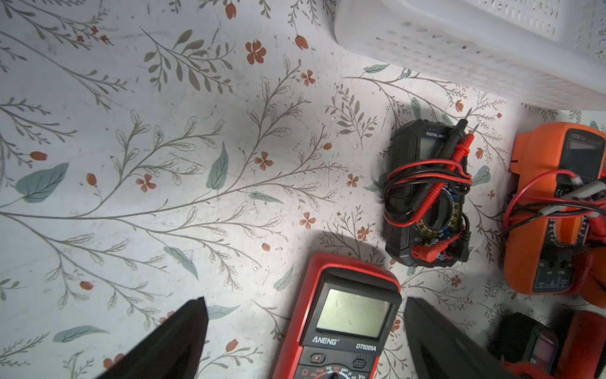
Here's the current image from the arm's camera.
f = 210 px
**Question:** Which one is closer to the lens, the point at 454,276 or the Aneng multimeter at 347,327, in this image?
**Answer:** The Aneng multimeter at 347,327.

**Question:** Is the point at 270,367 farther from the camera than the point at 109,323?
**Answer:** Yes.

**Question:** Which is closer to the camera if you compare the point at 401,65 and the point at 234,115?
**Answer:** The point at 234,115.

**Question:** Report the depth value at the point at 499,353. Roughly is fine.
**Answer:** About 26cm.

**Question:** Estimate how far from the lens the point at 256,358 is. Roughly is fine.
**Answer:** About 19cm.

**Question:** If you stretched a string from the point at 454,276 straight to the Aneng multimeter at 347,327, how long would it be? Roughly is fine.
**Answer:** About 15cm.

